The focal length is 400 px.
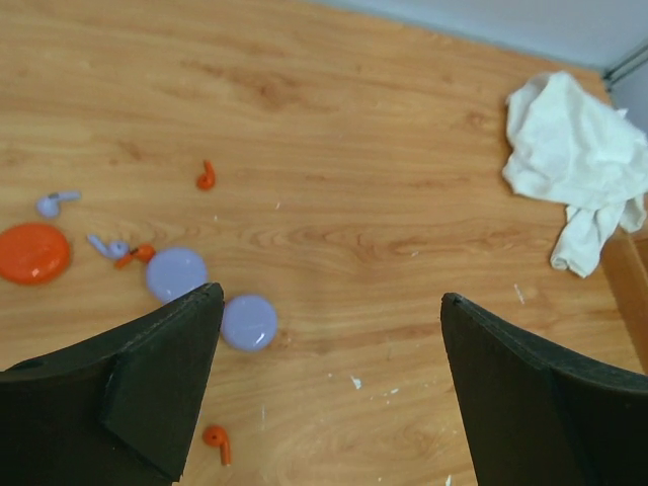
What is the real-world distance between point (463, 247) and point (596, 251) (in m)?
0.23

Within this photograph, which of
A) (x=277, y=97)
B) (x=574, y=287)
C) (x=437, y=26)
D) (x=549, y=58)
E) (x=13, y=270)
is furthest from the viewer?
(x=549, y=58)

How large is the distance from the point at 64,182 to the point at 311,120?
256 millimetres

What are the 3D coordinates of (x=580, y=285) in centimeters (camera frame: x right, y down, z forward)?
(34.9, 5.4, 54.6)

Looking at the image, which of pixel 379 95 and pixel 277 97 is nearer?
pixel 277 97

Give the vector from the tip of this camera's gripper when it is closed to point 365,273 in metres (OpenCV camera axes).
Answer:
(0.038, 0.010, 0.271)

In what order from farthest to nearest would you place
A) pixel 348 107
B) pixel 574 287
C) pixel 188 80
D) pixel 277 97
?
pixel 574 287 → pixel 348 107 → pixel 277 97 → pixel 188 80

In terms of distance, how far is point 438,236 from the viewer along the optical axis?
47.5cm

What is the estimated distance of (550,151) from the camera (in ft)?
1.82

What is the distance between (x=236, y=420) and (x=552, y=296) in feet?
1.39

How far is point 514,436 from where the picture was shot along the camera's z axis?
87 millimetres

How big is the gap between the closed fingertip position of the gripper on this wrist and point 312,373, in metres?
0.24

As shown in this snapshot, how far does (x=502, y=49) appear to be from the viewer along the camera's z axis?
65.6 centimetres

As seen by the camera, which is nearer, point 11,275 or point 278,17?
point 11,275

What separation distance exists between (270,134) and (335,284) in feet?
0.58

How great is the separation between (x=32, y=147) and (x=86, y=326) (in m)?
0.16

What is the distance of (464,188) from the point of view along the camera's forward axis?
0.52m

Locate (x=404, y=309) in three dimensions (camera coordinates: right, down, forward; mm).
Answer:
(80, 67, 425)

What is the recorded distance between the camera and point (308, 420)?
1.149 feet

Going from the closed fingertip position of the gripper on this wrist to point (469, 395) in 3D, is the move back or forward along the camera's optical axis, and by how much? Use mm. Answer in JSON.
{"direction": "back", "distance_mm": 34}

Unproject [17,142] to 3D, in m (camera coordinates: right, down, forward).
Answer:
(-0.264, -0.088, 0.330)

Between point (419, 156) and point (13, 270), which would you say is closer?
point (13, 270)

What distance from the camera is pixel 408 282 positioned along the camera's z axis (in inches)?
17.20

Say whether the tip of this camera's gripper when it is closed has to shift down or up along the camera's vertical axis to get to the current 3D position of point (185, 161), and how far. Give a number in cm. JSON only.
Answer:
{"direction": "up", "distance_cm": 10.1}

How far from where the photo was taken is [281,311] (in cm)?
37.2

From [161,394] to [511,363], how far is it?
0.279 ft

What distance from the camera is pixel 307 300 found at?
0.39m
